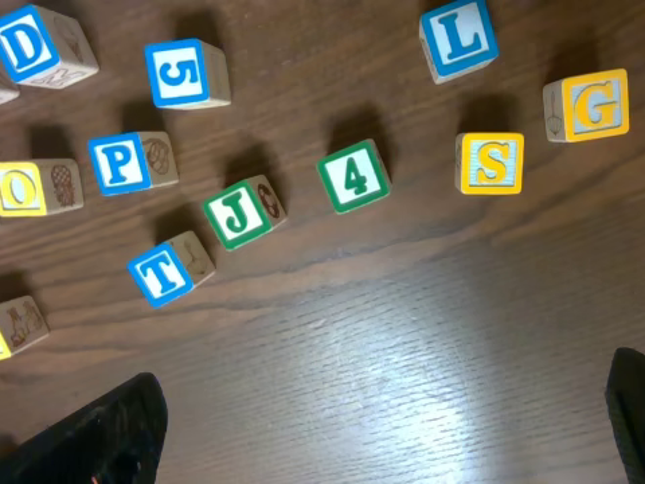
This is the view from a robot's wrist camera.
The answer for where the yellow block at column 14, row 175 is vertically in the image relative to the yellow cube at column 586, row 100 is down.
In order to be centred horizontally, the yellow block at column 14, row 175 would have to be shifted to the right.
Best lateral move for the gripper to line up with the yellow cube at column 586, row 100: right.
